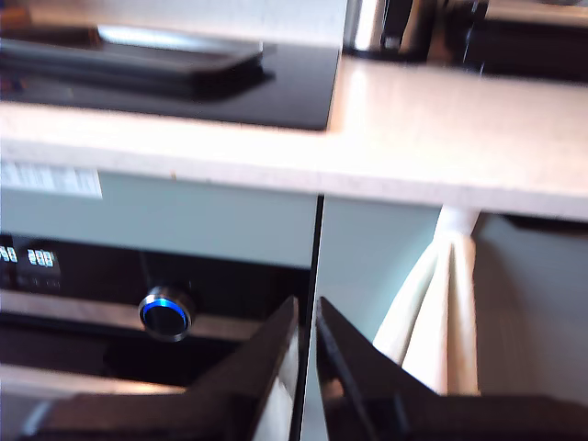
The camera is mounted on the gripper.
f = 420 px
How much farther off is the switch at (166, 313) than the pale towel at (432, 313)? (in cm) Reply in plain English. Close to 7.5 cm.
How much farther off is the point at (273, 34) than the point at (143, 184)? (in cm) Reply in plain English. Close to 62.5 cm.
How much farther off is the point at (167, 17) than the point at (317, 282)? (in cm) Reply in plain English. Close to 60.3 cm.
How much farther off is the point at (109, 248) than the point at (507, 204)? (in cm) Reply in plain English. Close to 8.9 cm.
I want to know how far the point at (549, 302) is from the camera. (in cm) Reply in plain English. Around 35.5 cm.
How distant is the switch at (166, 313) from the pale towel at (432, 313)? (in cm) Reply in plain English. ~24.3 cm
